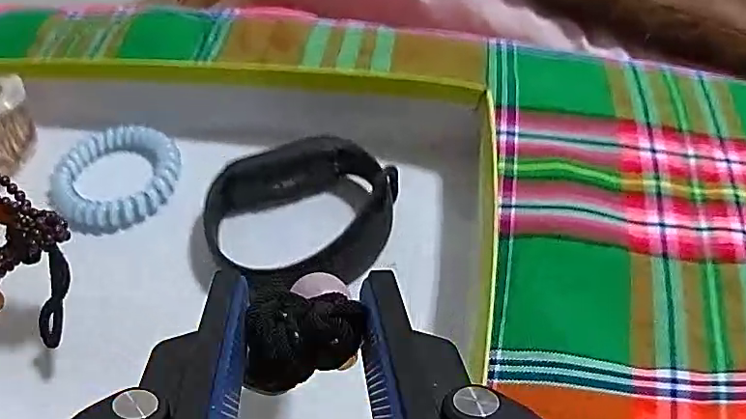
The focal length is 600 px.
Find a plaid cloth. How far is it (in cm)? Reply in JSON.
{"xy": [675, 279], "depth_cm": 16.8}
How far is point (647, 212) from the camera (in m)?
0.189
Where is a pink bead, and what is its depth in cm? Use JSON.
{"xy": [315, 284], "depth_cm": 13.5}
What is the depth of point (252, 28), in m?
0.296
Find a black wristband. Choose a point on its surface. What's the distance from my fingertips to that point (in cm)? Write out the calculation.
Where the fingertips would meet: at (303, 305), depth ≈ 12.9 cm
Black wristband: at (283, 175), depth ≈ 20.6 cm
Ahead = object depth − fingertip depth = 20.6 − 12.9 = 7.7 cm
Right of the fingertips ≈ -0.6 cm
Down from the fingertips ≈ -2.5 cm
Straight-line distance = √(ahead² + right² + down²) = √(7.7² + (-0.6)² + (-2.5)²) = 8.1 cm
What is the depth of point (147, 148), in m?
0.238
